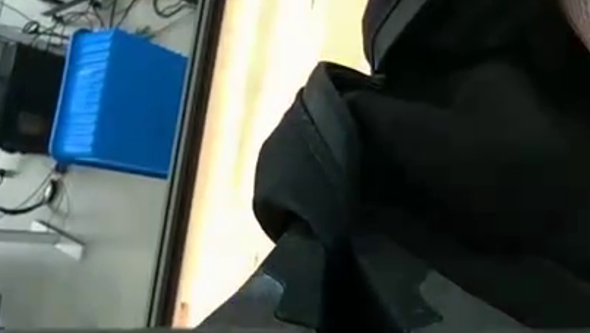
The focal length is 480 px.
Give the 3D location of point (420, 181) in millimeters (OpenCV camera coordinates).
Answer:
(39, 4, 147)

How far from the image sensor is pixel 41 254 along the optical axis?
2.847m

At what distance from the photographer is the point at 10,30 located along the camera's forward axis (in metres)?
2.353

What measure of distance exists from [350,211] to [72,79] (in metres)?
1.598

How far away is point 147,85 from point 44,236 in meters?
1.615

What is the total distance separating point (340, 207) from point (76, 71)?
1.592 meters

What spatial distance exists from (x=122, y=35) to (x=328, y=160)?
1.484m

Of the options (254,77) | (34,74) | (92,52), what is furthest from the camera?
(34,74)

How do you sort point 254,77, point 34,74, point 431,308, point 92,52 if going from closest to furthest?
1. point 431,308
2. point 254,77
3. point 92,52
4. point 34,74

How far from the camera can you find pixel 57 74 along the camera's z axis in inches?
90.90

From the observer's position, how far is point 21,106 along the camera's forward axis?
7.298 feet

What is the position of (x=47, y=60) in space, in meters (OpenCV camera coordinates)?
(-1.207, -0.515, 2.267)

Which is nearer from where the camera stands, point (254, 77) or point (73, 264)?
point (254, 77)

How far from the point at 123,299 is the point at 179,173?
6.319ft

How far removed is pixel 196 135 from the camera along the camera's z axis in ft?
1.585

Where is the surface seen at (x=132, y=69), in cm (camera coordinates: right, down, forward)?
(-50.8, -30.3, 146.3)

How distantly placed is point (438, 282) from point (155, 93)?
5.109 ft

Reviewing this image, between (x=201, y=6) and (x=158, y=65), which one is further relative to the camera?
(x=158, y=65)

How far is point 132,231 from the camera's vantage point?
2227 millimetres

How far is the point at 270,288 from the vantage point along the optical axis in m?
0.068

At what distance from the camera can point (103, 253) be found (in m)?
2.369

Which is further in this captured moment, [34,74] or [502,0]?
[34,74]

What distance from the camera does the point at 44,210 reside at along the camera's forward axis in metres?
2.896
